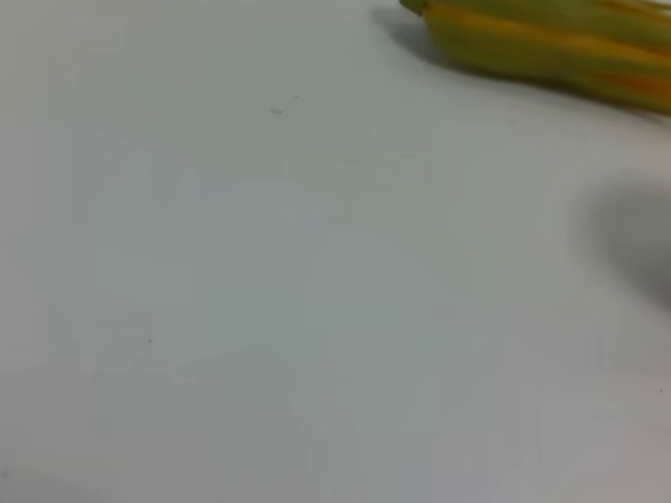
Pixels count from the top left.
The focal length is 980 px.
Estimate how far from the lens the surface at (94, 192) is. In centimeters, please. 45.0 centimeters.
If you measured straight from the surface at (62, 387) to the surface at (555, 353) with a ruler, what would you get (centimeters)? 19.7 centimeters.
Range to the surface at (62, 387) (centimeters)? 38.9 centimeters.
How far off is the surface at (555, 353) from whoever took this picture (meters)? 0.402 meters.
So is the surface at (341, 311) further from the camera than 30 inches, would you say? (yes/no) No.
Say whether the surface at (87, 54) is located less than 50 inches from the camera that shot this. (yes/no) Yes.
